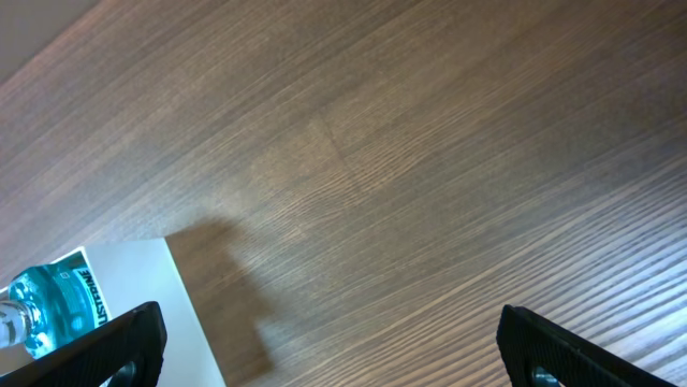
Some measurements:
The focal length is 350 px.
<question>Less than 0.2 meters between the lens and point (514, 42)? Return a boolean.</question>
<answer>false</answer>
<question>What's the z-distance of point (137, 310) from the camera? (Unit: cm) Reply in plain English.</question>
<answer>Along the camera's viewing axis, point (137, 310) is 8.3 centimeters out.</answer>
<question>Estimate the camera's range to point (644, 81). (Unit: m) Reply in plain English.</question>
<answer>Measured from the camera, point (644, 81) is 0.313 meters away.</answer>
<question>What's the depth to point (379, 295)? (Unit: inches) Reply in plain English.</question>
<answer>From the lens, point (379, 295) is about 13.7 inches away.</answer>
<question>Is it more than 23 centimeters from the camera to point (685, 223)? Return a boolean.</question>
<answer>true</answer>
